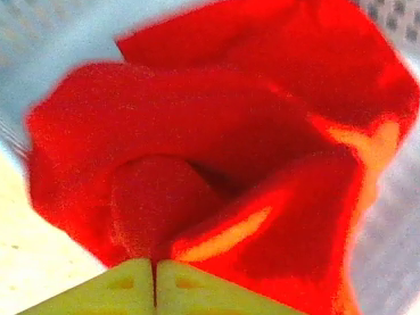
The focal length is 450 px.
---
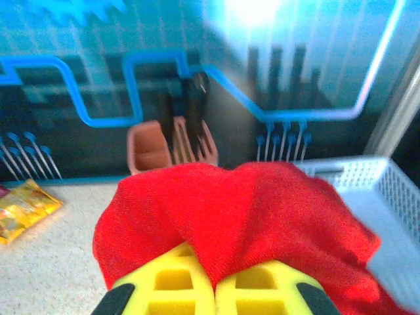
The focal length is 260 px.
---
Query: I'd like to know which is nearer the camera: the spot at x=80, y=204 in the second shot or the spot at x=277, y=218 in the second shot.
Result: The spot at x=277, y=218 in the second shot is nearer.
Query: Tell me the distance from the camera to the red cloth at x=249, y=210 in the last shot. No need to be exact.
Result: About 80 mm.
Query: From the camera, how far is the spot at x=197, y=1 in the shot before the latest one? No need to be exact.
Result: Around 353 mm.
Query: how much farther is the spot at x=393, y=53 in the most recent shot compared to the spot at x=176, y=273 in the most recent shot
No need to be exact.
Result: It's 400 mm deeper.
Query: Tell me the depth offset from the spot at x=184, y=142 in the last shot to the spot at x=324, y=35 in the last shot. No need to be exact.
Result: It's 62 mm deeper.
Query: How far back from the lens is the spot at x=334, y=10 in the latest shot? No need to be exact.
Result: It's roughly 424 mm from the lens.
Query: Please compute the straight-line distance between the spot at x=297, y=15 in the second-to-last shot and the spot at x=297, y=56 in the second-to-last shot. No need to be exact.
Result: I'd say 33 mm.
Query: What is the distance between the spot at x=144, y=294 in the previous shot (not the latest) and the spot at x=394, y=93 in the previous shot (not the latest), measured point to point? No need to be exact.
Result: They're about 251 mm apart.
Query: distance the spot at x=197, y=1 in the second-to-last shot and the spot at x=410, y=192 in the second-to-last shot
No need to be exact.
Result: The distance is about 206 mm.
